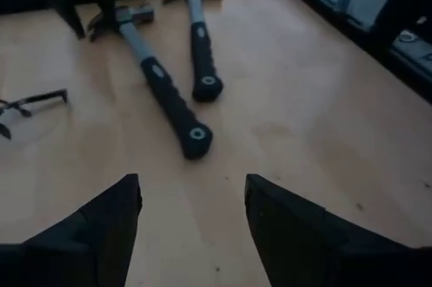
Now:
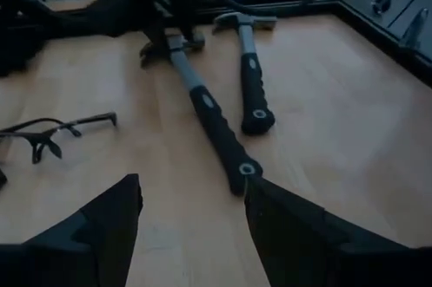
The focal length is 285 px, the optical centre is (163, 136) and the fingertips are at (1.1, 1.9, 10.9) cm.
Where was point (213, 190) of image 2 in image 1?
[167, 157]
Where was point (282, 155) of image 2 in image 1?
[232, 119]
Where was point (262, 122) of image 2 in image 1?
[211, 88]
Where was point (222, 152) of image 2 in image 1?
[174, 120]
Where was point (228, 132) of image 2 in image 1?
[179, 100]
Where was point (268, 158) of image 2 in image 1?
[217, 122]
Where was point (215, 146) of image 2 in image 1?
[167, 114]
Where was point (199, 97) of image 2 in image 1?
[150, 68]
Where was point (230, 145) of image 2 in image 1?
[182, 113]
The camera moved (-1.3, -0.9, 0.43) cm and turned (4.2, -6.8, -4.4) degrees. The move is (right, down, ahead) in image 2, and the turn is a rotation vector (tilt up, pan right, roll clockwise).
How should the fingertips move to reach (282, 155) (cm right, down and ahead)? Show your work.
Match in image 1: (232, 119)
Lens distortion: small, but the point shifts too little to triangulate reliably
Depth ≈ 28.9 cm
Right of the camera = (x − centre x) × depth ÷ focal length = (282 − 163) × 28.9 ÷ 285 = 12.1 cm
Down from the camera = (y − centre y) × depth ÷ focal length = (155 − 136) × 28.9 ÷ 285 = 1.9 cm
From the fingertips = (right, down, depth) − fingertips = (12.1, 1.9, 28.9) − (1.1, 1.9, 10.9) = (11.0, 0.0, 18.0) cm
Would closing now pinch that exact spot? no
